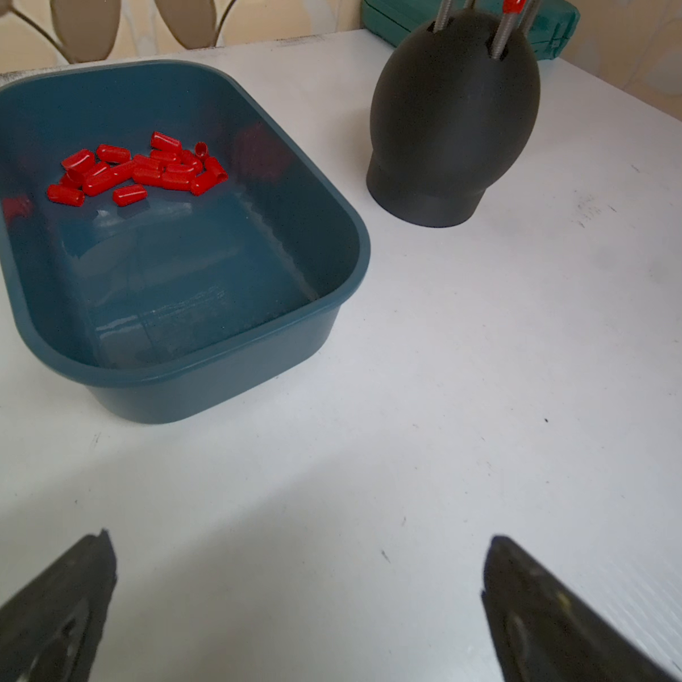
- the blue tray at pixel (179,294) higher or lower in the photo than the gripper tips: Higher
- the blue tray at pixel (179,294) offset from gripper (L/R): Left: 7.6 cm
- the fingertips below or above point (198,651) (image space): Above
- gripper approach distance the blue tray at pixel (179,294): 16.9 cm
